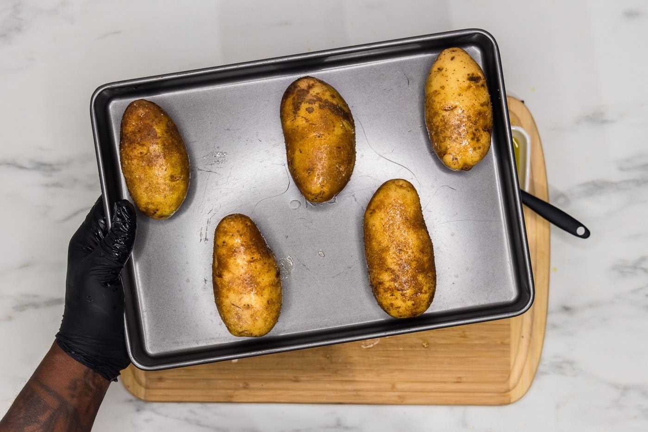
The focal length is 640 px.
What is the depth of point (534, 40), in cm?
74.4
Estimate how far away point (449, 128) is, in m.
0.631
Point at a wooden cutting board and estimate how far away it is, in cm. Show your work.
Location: (390, 359)
Edge pixels: (131, 391), (545, 301)
Apparent size = √((545 - 131)² + (391 - 301)²) = 424 px
True size ≈ 47.0 cm
Depth = focal length · true size / apparent size = 640 · 47.0 / 424 = 70.9 cm
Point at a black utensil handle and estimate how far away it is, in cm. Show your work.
Location: (554, 215)
Edge pixels: (520, 191), (589, 236)
Apparent size = √((589 - 520)² + (236 - 191)²) = 82 px
True size ≈ 8.7 cm
Depth = focal length · true size / apparent size = 640 · 8.7 / 82 = 67.9 cm
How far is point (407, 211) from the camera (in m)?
0.627
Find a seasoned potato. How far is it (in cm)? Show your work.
Location: (399, 250)
Edge pixels: (390, 180), (408, 317)
Apparent size = √((408 - 390)² + (317 - 180)²) = 138 px
True size ≈ 13.5 cm
Depth = focal length · true size / apparent size = 640 · 13.5 / 138 = 62.6 cm
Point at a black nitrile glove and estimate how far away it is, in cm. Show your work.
Location: (98, 291)
Edge pixels: (91, 368), (102, 199)
Apparent size = √((102 - 91)² + (368 - 199)²) = 169 px
True size ≈ 17.5 cm
Depth = focal length · true size / apparent size = 640 · 17.5 / 169 = 66.3 cm
